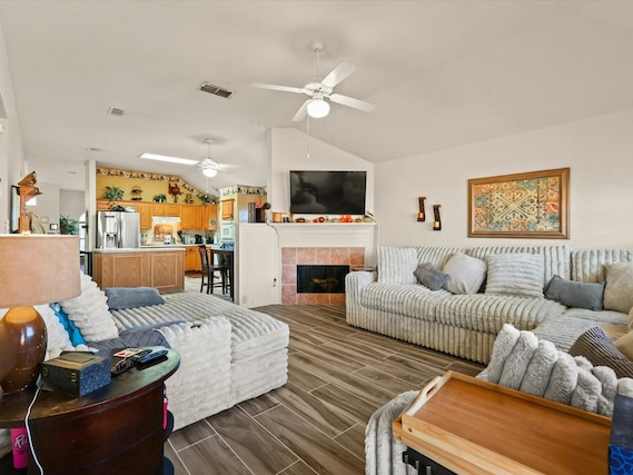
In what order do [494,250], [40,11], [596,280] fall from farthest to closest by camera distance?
[494,250]
[596,280]
[40,11]

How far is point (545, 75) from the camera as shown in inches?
114

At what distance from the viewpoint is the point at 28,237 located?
1044 millimetres

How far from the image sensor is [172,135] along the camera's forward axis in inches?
215

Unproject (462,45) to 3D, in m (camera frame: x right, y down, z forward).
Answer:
(1.28, -1.69, 2.77)

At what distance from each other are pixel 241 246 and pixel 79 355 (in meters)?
3.74

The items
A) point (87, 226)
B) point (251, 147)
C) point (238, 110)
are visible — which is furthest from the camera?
point (87, 226)

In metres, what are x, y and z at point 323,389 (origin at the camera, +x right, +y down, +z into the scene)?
(0.05, 1.15, 2.43)

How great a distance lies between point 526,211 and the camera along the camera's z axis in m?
3.69

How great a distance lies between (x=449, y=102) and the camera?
3.56 meters

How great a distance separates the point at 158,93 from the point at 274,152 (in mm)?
1824

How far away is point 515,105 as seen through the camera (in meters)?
3.32

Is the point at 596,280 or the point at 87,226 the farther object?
the point at 87,226

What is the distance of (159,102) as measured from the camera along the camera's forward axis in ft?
13.7

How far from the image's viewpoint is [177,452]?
1.79m

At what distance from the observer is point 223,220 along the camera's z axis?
8.62 meters

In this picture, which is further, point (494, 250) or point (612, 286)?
point (494, 250)

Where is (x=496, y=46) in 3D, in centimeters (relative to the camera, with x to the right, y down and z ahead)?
(158, -168, 275)

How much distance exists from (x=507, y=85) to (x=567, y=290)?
206cm

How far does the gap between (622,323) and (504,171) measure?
215cm

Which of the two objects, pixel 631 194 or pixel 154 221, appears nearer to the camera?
pixel 631 194

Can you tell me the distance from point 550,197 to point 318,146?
10.8ft

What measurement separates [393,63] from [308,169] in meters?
2.38
